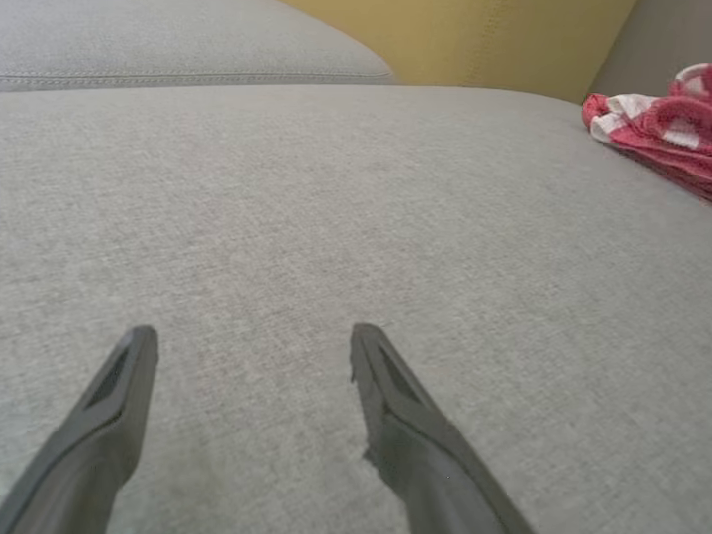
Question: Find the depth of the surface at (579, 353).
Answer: The depth is 0.171 metres.

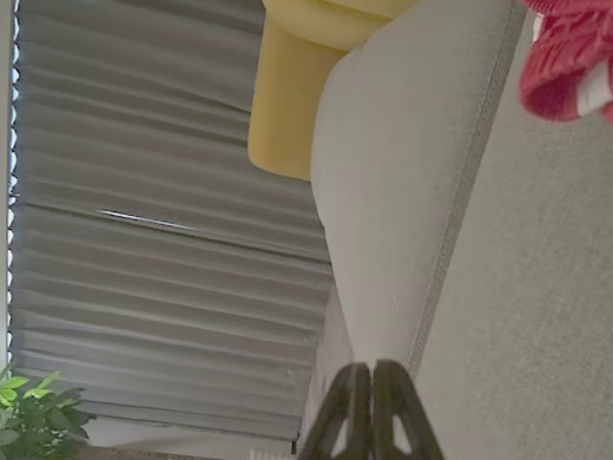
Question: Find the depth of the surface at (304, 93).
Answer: The depth is 2.785 metres.

